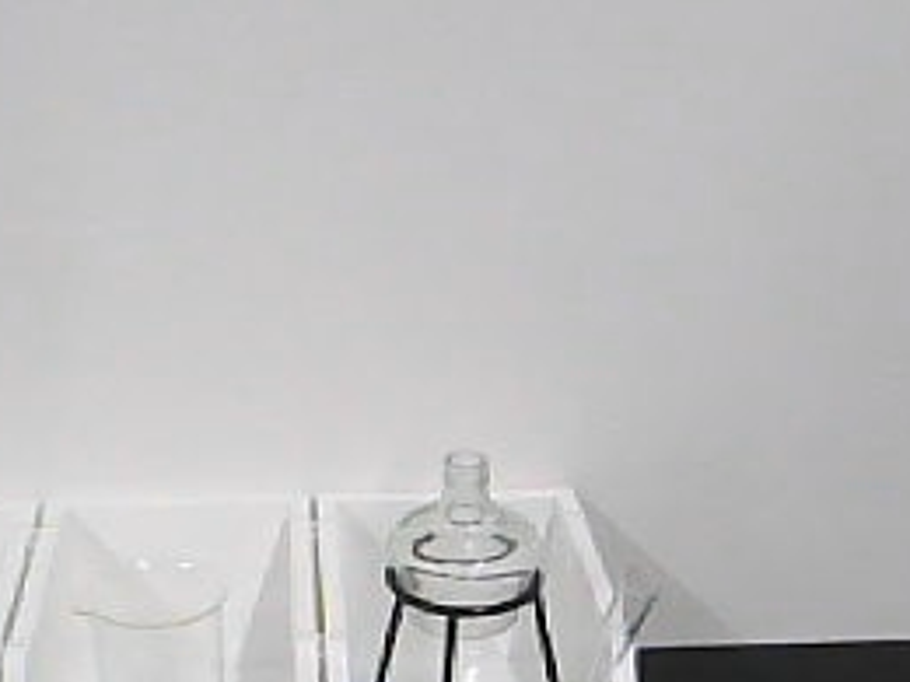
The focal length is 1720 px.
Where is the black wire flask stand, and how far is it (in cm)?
(446, 659), 103.8 cm
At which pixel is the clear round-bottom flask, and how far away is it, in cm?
(460, 568), 89.8 cm
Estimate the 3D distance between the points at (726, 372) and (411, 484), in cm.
19.5
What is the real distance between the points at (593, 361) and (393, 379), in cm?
11.6
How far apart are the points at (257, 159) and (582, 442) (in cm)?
25.1
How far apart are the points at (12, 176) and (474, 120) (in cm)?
25.2
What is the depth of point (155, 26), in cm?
90.3
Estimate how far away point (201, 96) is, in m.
0.923
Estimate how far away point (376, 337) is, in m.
0.986
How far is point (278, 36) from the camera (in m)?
0.913
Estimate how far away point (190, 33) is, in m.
0.907
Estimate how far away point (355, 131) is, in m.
0.936
